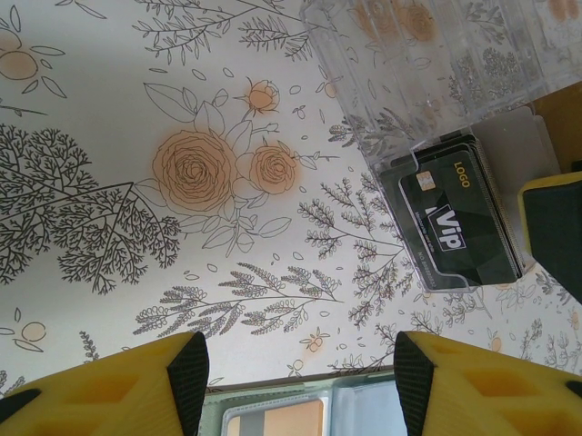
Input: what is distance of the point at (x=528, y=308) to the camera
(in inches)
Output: 12.2 in
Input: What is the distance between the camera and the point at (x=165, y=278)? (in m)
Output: 0.158 m
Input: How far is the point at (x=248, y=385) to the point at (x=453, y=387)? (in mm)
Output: 134 mm
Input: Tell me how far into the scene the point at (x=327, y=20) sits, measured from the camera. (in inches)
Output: 8.5 in
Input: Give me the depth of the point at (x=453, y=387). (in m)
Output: 0.062 m
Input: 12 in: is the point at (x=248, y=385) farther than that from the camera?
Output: no
